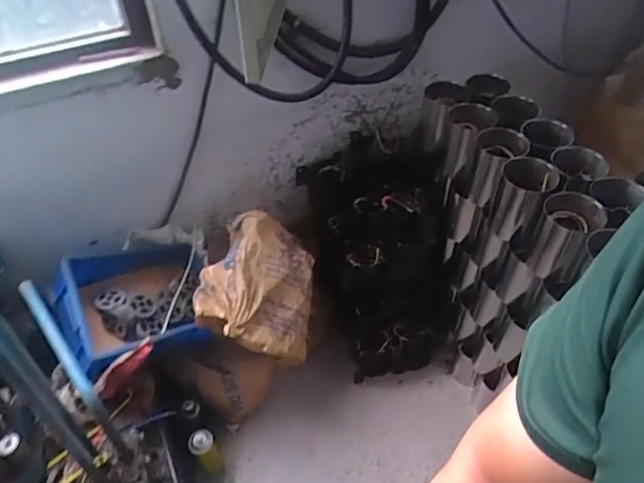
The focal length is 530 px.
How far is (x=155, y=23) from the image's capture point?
1.30 m

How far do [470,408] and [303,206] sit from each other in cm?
85.3

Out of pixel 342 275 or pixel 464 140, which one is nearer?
pixel 464 140

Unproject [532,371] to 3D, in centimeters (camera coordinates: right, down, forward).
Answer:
(13.1, 8.1, 32.8)

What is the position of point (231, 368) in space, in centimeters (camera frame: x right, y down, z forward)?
(-27.5, 38.5, 160.1)

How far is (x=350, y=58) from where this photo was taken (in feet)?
4.92

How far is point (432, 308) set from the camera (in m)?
1.66

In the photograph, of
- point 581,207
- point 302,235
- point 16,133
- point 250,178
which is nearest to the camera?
point 581,207

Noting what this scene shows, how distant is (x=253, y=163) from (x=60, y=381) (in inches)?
32.36

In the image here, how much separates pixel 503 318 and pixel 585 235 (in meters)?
0.38

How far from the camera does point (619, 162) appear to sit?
1672mm

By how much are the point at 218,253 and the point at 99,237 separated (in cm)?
40.3

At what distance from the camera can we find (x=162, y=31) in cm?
130.0

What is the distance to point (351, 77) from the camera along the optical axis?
1.53 m

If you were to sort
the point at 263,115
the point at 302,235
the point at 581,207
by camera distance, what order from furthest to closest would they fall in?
the point at 302,235 → the point at 263,115 → the point at 581,207

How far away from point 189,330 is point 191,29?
75.3 cm

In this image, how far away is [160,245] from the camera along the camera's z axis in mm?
1601

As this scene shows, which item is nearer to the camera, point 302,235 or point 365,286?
point 365,286

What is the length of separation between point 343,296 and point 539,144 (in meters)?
0.71

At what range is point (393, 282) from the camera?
5.255 feet

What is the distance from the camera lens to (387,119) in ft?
5.89

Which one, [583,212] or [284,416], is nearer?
[583,212]

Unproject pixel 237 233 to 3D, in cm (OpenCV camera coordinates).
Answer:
(-24.6, -2.4, 152.9)
